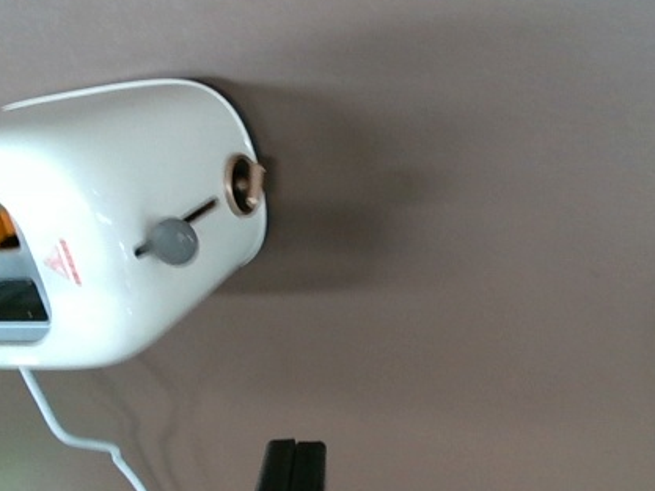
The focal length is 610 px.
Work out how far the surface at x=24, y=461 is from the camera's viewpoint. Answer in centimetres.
64.5 centimetres
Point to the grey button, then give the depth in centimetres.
x=173, y=243, 28.6 centimetres
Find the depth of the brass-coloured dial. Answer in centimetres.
37.5 centimetres
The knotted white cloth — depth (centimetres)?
I can't see the knotted white cloth here.
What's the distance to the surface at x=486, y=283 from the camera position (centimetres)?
39.3 centimetres
